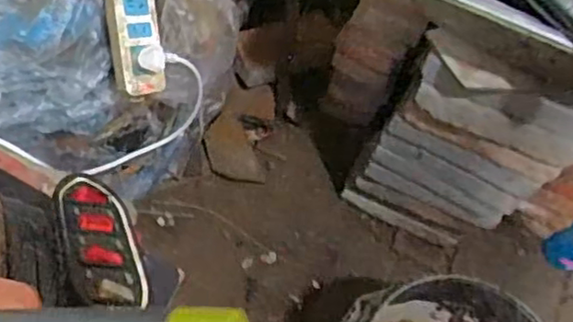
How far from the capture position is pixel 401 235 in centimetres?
145.1

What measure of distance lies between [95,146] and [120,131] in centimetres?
4.0

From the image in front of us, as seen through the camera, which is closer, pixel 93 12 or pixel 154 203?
pixel 93 12

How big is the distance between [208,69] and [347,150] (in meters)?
0.642

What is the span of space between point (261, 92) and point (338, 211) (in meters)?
0.309

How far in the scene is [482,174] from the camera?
1152mm

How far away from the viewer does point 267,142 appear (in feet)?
4.750

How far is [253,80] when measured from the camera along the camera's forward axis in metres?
1.390

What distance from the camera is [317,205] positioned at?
150.5 centimetres

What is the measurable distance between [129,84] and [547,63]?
0.537 metres

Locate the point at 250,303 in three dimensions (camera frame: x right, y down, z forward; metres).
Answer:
(-0.077, 0.280, 1.350)

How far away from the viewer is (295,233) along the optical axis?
135.9 centimetres

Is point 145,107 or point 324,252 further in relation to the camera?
point 324,252

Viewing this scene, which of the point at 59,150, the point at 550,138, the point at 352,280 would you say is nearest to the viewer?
the point at 59,150

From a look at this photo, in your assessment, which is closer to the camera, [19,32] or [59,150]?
[19,32]

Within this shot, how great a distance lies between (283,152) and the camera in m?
1.453

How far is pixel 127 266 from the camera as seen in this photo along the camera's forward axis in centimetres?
38.9

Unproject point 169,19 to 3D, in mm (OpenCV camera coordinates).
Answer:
(-135, -162, 751)

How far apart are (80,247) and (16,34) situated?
1.342 feet

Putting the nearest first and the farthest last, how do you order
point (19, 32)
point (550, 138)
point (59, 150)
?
point (19, 32) → point (59, 150) → point (550, 138)

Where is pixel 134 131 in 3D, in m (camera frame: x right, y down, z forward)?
(-0.212, -0.041, 0.910)

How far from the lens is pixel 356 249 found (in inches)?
59.98

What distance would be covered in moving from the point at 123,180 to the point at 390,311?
559 mm
